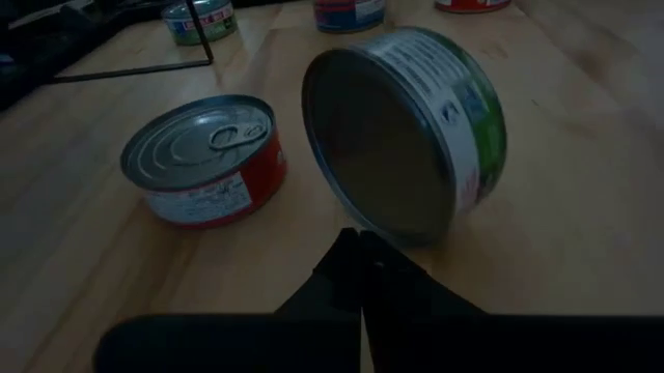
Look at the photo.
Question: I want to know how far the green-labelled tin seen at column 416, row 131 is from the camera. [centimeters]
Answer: 10 centimeters

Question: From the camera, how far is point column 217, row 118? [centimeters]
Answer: 20 centimeters

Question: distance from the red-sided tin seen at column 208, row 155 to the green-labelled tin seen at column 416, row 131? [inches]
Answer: 5 inches

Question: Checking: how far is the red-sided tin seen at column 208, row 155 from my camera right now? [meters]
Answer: 0.18 meters

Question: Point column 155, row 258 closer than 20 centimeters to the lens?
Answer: yep

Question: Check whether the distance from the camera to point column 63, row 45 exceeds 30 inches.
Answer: nope

